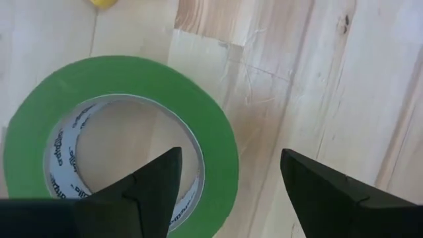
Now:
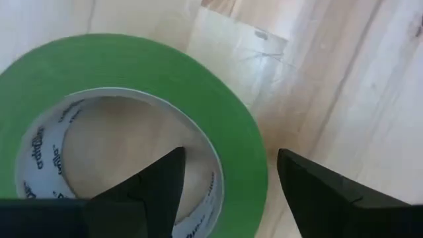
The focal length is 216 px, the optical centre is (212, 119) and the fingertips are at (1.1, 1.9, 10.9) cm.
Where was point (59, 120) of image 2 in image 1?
[73, 126]
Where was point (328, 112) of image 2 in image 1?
[286, 99]
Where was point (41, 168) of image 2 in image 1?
[61, 165]
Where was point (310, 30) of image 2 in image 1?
[260, 37]
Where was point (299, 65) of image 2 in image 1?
[256, 64]
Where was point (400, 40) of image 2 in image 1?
[332, 37]
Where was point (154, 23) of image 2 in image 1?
[139, 44]
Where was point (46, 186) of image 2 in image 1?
[66, 179]
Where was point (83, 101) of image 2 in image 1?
[90, 109]
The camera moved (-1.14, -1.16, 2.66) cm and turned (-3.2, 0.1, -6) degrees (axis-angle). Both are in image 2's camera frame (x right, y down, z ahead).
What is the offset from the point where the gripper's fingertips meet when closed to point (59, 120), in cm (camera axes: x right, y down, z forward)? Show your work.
In image 1: (73, 126)
Lens distortion: small
With the camera's turn undone = (73, 126) rotated by (3.2, -0.1, 6) degrees = (73, 99)
Disparity in y = 99 − 120 = -21 px
Pixels from centre = 99 − 119 = -20 px
Depth = (focal length × move down − pixels from centre × move ahead) / disparity = (216 × (-1.16) − (-20) × 2.66) / (-21) = (-250.56 − (-53.2)) / (-21) = -197.36 / (-21) = 9.4 cm
Right of the camera = (x − centre x) × depth / focal length = (59 − 212) × 9.4 / 216 = -6.7 cm
Down from the camera = (y − centre y) × depth / focal length = (120 − 119) × 9.4 / 216 = 0.0 cm
From the fingertips = (right, down, depth) − fingertips = (-6.7, 0.0, 9.4) − (1.1, 1.9, 10.9) = (-7.8, -1.9, -1.5) cm
If I closed now, would that point be between the fingertips? no
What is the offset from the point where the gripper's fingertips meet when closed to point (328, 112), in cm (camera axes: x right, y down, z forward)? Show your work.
In image 1: (286, 99)
Lens distortion: small
With the camera's turn undone = (286, 99) rotated by (3.2, -0.1, 6) degrees = (288, 95)
Disparity in x = 288 − 328 = -40 px
Pixels from centre = 288 − 212 = 76 px
Depth = (focal length × move right − pixels from centre × move ahead) / disparity = (216 × (-1.14) − 76 × 2.66) / (-40) = (-246.24 − 202.16) / (-40) = -448.4 / (-40) = 11.2 cm
Right of the camera = (x − centre x) × depth / focal length = (328 − 212) × 11.2 / 216 = 6.0 cm
Down from the camera = (y − centre y) × depth / focal length = (112 − 119) × 11.2 / 216 = -0.4 cm
From the fingertips = (right, down, depth) − fingertips = (6.0, -0.4, 11.2) − (1.1, 1.9, 10.9) = (4.9, -2.3, 0.3) cm
If I closed now, would that point be between the fingertips? no
